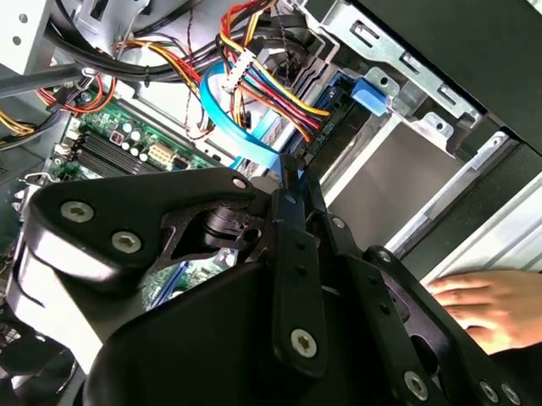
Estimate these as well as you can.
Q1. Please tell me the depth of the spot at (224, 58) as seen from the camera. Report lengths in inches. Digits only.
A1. 5.8

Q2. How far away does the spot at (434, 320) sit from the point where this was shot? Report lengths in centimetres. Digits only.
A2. 9.8

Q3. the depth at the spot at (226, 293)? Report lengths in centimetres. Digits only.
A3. 7.7

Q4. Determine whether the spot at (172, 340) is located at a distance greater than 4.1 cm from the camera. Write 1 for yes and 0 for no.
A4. 1

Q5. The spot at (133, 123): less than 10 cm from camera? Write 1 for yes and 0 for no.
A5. 0

